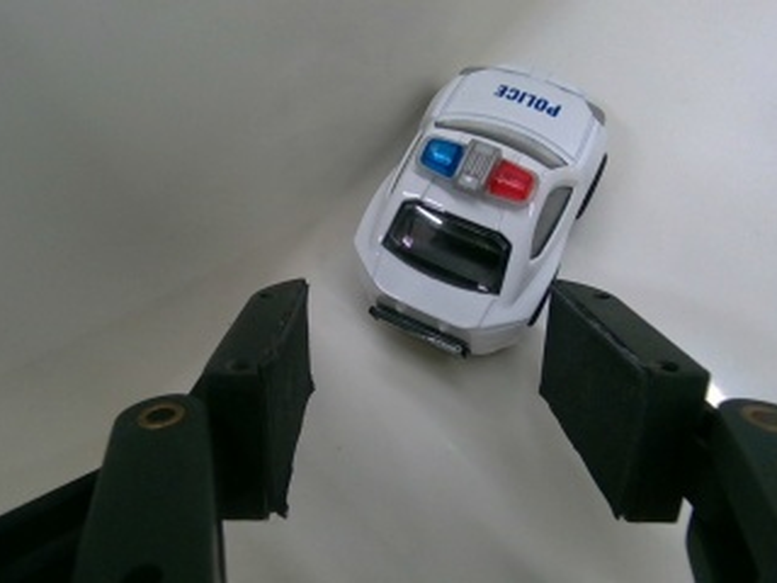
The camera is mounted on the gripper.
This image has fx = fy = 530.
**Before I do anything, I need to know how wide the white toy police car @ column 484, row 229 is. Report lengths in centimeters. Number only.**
3.6

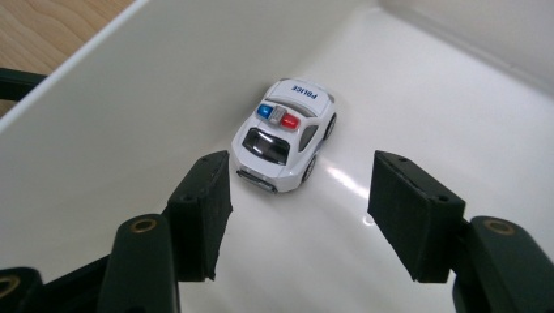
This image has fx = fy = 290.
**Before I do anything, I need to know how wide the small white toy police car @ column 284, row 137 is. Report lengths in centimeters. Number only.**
3.7

